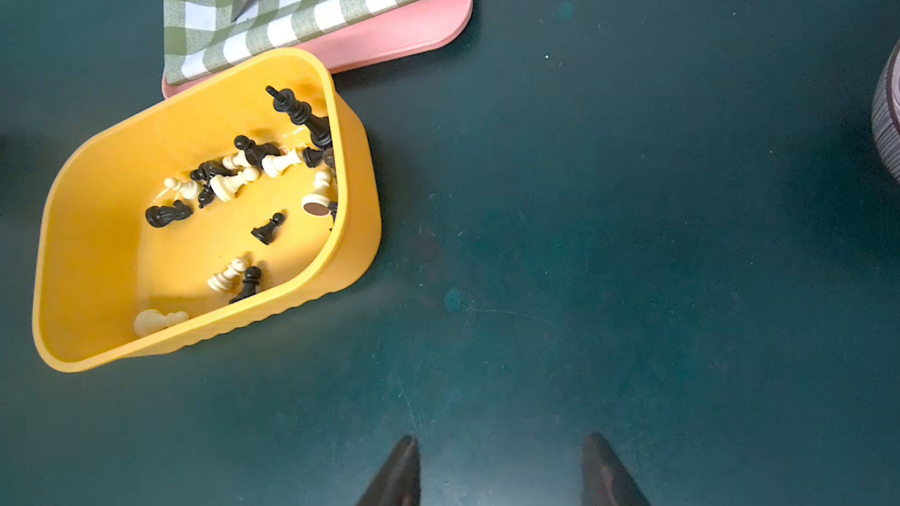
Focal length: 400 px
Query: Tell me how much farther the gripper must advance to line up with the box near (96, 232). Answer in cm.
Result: 21.9 centimeters
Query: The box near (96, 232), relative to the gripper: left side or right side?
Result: left
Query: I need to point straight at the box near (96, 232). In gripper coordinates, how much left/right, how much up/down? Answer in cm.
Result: 31.3 centimeters to the left and 5.1 centimeters down
